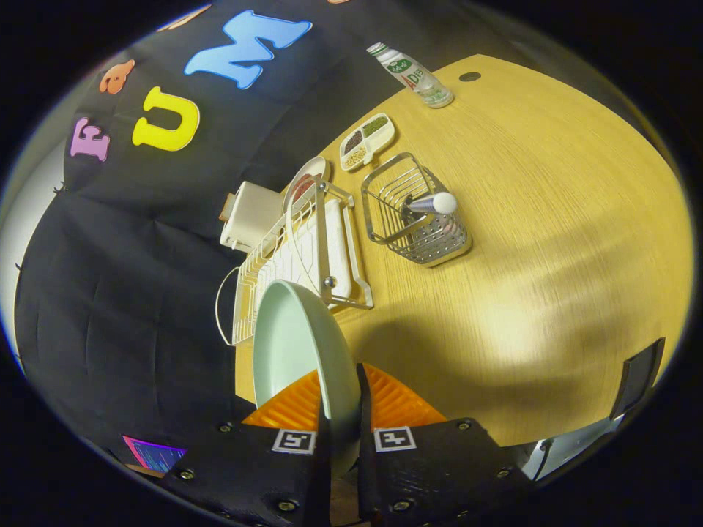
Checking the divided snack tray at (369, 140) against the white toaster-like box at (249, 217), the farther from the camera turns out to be the white toaster-like box.
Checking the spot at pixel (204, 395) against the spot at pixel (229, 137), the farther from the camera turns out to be the spot at pixel (204, 395).
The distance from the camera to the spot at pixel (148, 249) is 80.4 cm.
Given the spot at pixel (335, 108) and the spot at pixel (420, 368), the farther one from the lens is the spot at pixel (335, 108).
